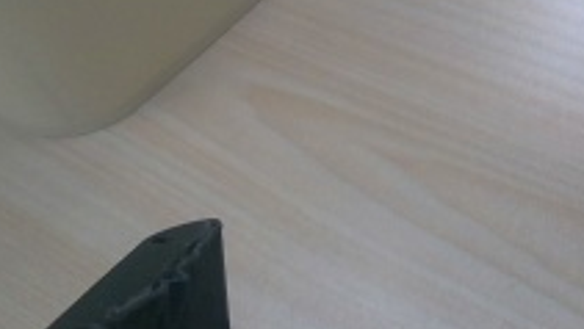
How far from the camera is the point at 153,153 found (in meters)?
0.181

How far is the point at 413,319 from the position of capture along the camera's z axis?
0.140 meters

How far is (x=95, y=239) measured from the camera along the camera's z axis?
16.7 centimetres

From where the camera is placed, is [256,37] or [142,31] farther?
[256,37]

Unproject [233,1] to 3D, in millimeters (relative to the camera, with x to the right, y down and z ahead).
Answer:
(-17, -52, 202)

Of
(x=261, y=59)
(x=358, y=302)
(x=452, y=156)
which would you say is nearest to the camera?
(x=358, y=302)

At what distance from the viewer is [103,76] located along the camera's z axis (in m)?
0.178

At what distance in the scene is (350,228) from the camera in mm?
157

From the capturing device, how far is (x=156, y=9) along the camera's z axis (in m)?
0.179

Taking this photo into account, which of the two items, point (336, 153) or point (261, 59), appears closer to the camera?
point (336, 153)

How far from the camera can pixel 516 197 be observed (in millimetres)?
155

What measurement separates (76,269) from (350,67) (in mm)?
97

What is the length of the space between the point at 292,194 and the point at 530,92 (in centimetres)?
7.8

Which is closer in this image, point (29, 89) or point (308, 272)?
point (308, 272)

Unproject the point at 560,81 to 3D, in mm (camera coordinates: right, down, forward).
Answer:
(82, -26, 176)

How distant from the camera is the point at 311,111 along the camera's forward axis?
182 millimetres

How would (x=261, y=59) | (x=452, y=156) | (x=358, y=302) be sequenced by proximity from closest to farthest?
(x=358, y=302) → (x=452, y=156) → (x=261, y=59)

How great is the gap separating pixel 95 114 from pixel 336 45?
0.246 feet

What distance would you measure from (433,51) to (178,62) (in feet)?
0.260

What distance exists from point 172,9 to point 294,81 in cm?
4.0

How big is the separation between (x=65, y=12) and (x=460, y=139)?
0.351 feet

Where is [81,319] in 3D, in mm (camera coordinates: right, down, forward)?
(-23, 17, 70)

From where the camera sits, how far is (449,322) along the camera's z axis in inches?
5.43
